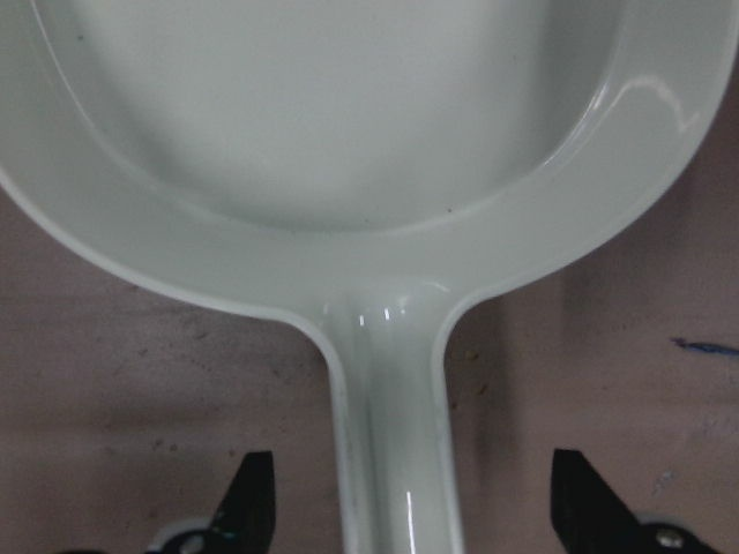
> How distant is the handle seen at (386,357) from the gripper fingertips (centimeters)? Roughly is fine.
4 cm
